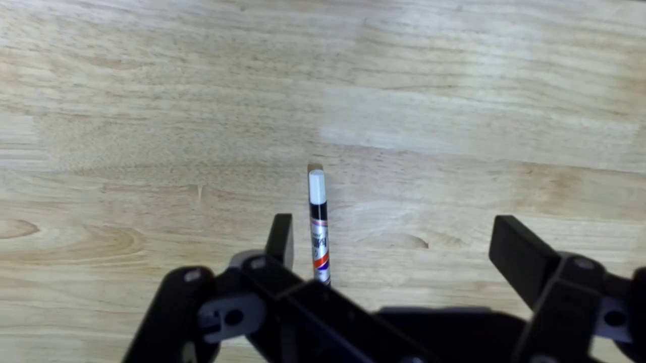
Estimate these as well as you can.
The spot at pixel (123, 123) further away than the spot at pixel (533, 285)?

yes

Which is the more faraway one, the spot at pixel (519, 250) or the spot at pixel (24, 153)?

the spot at pixel (24, 153)

how much further back is the spot at pixel (87, 37) compared to the spot at pixel (617, 334)
Use cm.

16.2 cm

Give the depth of the spot at pixel (475, 303) relative to the camera. Use cm.

41.0 cm

How far is the spot at pixel (87, 37) located from the spot at pixel (533, 285) (cm)?

32.4 cm

